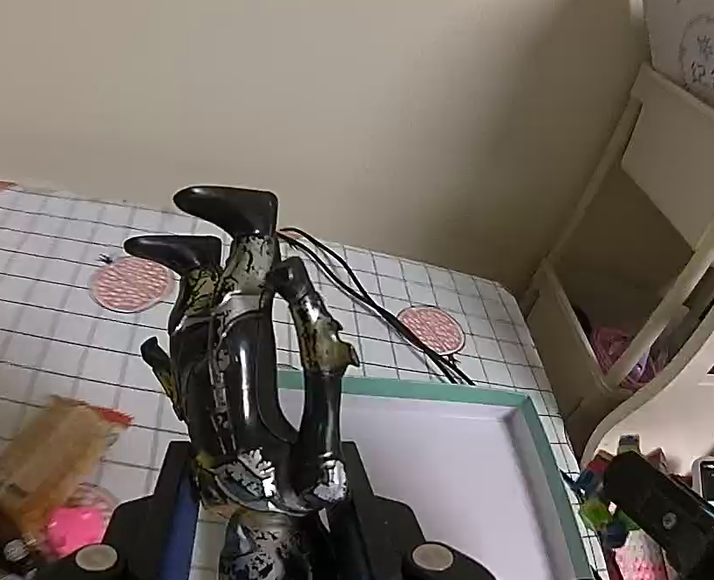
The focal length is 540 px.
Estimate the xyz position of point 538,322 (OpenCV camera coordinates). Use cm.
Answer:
(22.7, 3.7, 64.0)

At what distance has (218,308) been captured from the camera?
0.102 meters

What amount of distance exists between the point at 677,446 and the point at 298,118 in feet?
1.597

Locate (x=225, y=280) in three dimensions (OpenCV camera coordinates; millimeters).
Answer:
(-26, -2, 105)

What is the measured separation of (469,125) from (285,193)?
209 mm

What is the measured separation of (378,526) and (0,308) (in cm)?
35.3

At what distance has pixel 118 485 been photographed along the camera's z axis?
0.872ft

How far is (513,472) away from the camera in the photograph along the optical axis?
1.217 ft

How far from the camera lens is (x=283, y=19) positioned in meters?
0.450

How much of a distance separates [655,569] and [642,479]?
0.980 ft

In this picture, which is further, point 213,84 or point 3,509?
point 213,84

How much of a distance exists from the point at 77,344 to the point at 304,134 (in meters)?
0.310

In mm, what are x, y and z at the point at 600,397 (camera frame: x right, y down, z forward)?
(244, 100, 485)

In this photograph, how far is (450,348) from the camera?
46.4 cm

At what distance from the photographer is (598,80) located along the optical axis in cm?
51.3

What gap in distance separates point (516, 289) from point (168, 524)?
650mm

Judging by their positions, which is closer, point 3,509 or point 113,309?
point 3,509

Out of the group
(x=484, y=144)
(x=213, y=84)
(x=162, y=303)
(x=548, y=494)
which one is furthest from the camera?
(x=484, y=144)

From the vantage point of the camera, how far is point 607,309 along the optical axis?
0.672 metres

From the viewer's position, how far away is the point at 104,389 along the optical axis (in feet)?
1.019

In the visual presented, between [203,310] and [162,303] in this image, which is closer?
[203,310]

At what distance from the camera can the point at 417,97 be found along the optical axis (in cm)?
51.4

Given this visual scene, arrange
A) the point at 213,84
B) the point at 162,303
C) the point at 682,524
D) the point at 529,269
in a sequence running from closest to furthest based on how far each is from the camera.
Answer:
1. the point at 682,524
2. the point at 162,303
3. the point at 213,84
4. the point at 529,269
